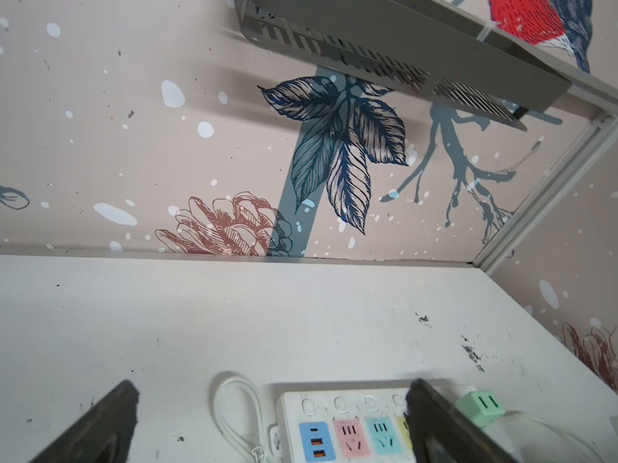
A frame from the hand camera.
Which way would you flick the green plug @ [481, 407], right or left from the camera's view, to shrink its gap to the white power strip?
left
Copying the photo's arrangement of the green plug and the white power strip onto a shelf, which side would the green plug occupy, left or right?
right
